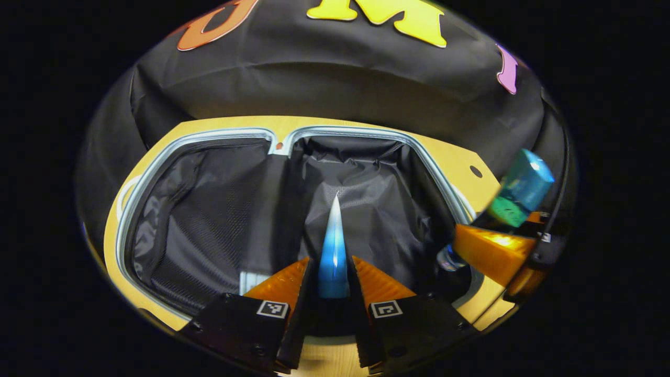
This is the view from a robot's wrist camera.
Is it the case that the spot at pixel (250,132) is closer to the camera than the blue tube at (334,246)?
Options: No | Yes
No
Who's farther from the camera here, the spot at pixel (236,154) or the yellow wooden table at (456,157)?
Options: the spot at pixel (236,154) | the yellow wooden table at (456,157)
the yellow wooden table at (456,157)
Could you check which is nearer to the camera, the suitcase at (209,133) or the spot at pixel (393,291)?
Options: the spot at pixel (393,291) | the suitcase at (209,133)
the spot at pixel (393,291)
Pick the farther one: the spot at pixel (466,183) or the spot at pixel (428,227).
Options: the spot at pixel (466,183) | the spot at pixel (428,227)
the spot at pixel (466,183)
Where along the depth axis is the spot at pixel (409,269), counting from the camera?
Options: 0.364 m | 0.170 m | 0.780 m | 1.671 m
0.170 m
